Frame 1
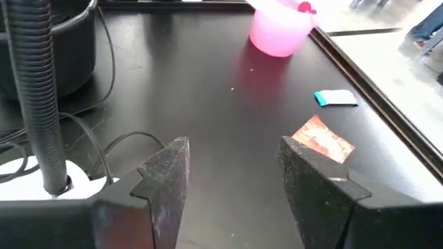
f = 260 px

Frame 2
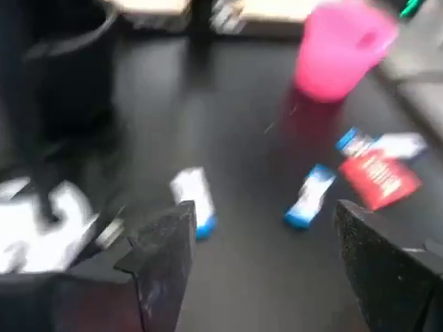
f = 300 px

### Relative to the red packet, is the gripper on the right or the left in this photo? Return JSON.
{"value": "left"}

